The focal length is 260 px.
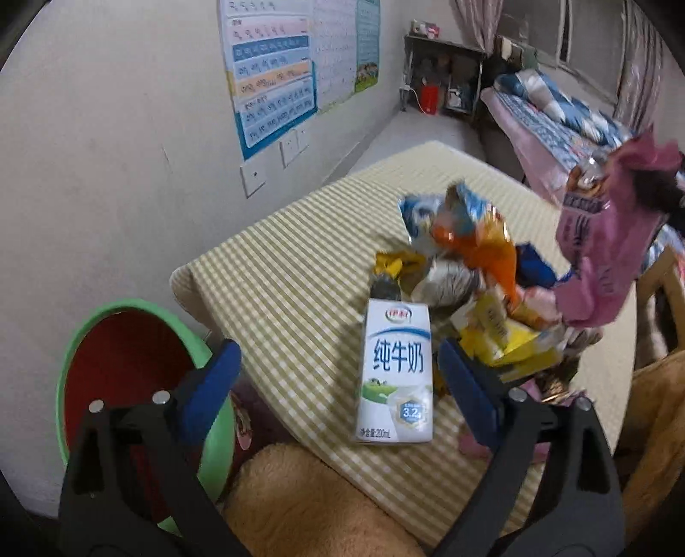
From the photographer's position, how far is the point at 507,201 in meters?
0.375

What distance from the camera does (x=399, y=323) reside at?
19.2cm

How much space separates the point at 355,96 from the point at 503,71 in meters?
1.431

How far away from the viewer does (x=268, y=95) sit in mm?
544

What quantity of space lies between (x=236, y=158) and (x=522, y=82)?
1609 mm

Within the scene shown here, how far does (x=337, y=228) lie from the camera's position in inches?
12.74

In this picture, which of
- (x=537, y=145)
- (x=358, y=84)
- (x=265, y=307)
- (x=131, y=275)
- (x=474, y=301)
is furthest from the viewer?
(x=358, y=84)

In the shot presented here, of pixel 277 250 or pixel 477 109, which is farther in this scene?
pixel 477 109

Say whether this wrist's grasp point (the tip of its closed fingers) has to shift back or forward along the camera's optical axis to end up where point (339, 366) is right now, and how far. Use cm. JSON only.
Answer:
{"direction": "forward", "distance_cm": 8.4}

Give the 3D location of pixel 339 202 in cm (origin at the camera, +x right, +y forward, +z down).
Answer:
(-0.2, 35.6, -9.5)

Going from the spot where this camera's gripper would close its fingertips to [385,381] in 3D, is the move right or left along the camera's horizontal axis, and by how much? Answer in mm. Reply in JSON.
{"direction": "right", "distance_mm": 30}

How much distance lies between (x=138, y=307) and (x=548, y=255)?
0.523m

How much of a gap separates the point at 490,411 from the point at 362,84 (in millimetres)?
1417

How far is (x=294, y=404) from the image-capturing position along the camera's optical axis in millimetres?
191

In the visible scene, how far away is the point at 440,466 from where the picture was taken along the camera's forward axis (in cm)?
15.4

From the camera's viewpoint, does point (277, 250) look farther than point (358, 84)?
No

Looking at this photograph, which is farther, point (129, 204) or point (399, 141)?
point (399, 141)

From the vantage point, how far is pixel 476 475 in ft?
0.471

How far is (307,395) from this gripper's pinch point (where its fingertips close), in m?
0.098

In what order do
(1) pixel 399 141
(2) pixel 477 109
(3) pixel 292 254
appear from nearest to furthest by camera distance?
(3) pixel 292 254, (1) pixel 399 141, (2) pixel 477 109

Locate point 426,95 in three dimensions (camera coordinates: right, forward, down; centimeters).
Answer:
(76.2, 187.5, -155.5)

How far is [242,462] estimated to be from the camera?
0.166 meters

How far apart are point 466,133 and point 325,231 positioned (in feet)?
6.714

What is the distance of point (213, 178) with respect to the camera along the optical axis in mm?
497

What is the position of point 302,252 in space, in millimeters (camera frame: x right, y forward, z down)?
(-44, 297, -21)

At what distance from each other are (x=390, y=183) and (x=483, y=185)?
179mm

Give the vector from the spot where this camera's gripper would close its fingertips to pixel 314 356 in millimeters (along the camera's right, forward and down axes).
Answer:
(-23, 90, 39)
